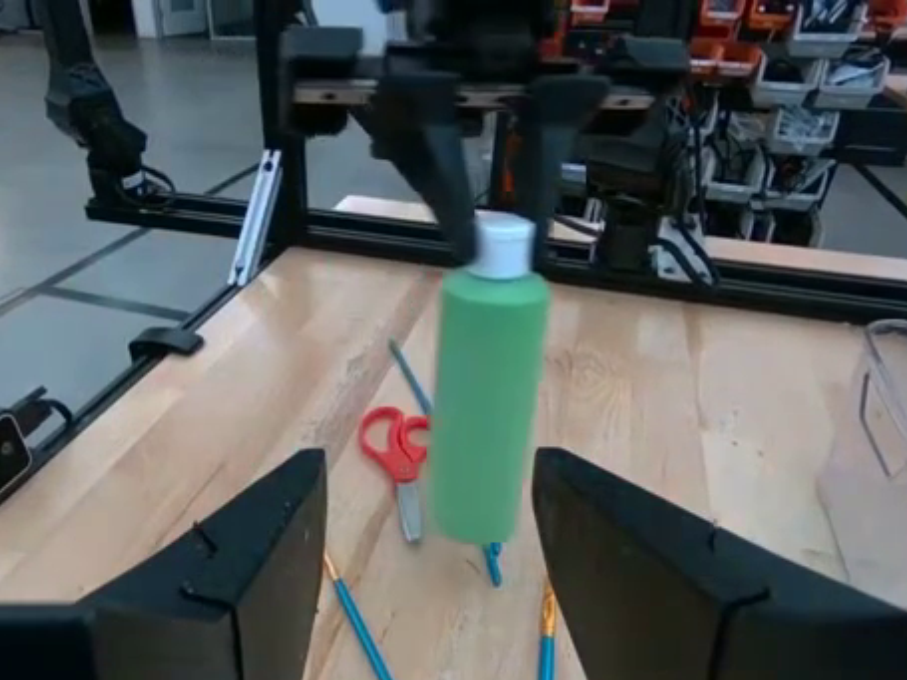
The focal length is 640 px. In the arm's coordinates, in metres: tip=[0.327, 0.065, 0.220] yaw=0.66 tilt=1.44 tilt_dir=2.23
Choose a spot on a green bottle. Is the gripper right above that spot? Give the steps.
Green bottle: at (493, 407)
Where the gripper would land: below the picture
Offset right in the picture ≈ 0.047 m
Offset up in the picture ≈ 0.158 m
Picture right, in the arm's axes = (cos(yaw), sin(yaw)) = (cos(0.66), sin(0.66)) = (0.790, 0.613)
Picture up, in the arm's axes = (-sin(yaw), cos(yaw)) = (-0.613, 0.790)
Move = offset right × picture right + offset up × picture up = 0.047 × (0.790, 0.613) + 0.158 × (-0.613, 0.790) = (-0.060, 0.154) m
Target = tip + move = (0.327, 0.065) + (-0.060, 0.154) = (0.267, 0.219) m
Distance to move = √((-0.060)² + 0.154²) = 0.165 m
Lined up (within 0.02 m)? 0.165 ≥ 0.02, so no
